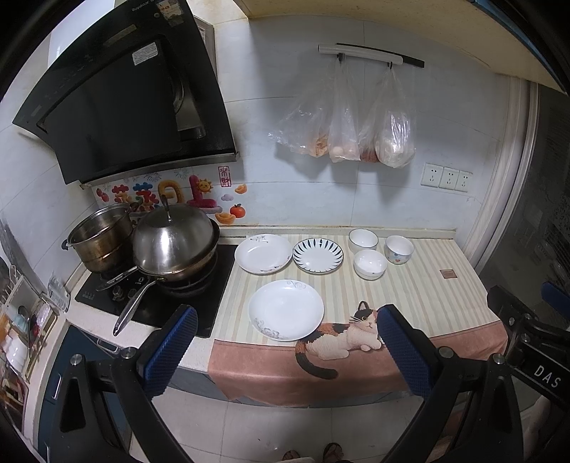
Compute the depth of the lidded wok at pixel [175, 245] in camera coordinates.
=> 19.3 in
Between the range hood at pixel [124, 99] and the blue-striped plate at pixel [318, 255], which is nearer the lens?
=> the range hood
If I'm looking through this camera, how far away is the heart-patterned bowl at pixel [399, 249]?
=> 30.5 in
